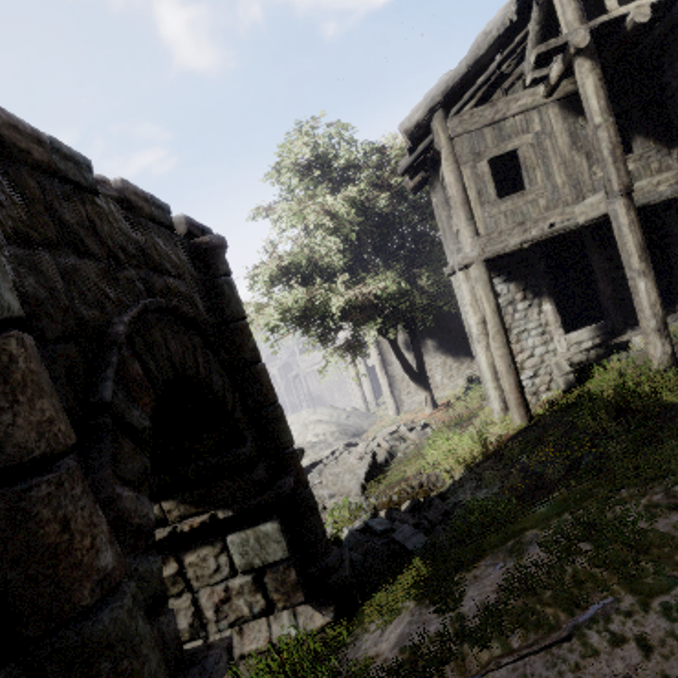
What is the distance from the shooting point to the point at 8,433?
2486mm

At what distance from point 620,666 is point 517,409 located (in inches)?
359

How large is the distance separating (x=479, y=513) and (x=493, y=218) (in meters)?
7.10

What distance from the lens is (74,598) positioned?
250 cm

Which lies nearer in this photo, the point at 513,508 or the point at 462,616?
the point at 462,616

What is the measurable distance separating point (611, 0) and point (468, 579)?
55.6 ft

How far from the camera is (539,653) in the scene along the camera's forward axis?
482 cm

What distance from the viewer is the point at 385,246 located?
80.7 feet

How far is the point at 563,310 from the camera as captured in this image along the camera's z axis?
690 inches

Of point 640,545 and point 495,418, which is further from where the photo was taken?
point 495,418

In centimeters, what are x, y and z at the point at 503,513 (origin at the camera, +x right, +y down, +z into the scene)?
(243, 258, 845)

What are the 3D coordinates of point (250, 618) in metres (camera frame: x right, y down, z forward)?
(-1.12, 3.61, 7.53)

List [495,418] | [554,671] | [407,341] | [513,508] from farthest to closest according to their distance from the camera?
[407,341]
[495,418]
[513,508]
[554,671]

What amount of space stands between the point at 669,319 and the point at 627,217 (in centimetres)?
579

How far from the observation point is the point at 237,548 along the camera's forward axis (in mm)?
7425

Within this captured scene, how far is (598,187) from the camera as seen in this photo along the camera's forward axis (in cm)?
1265

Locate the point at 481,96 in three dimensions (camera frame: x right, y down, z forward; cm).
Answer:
(364, -612, 1484)

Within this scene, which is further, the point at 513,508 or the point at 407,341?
the point at 407,341

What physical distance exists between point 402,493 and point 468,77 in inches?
358

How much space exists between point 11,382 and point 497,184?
16.8 m

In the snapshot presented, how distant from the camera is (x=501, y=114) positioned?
1280cm

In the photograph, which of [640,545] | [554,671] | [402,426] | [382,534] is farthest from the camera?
[402,426]

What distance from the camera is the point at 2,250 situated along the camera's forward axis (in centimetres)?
333
